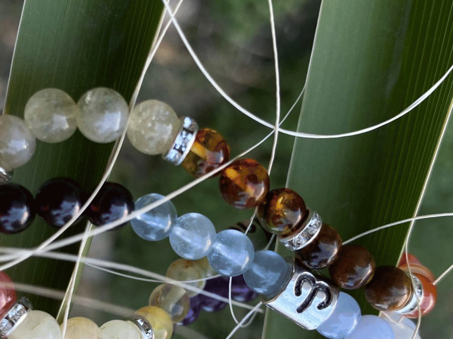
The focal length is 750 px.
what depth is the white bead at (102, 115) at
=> 10 centimeters
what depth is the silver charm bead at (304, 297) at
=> 11 centimeters
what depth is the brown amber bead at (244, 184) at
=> 11 centimeters
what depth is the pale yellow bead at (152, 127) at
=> 11 centimeters
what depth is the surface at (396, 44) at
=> 11 centimeters
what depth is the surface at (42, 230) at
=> 11 centimeters
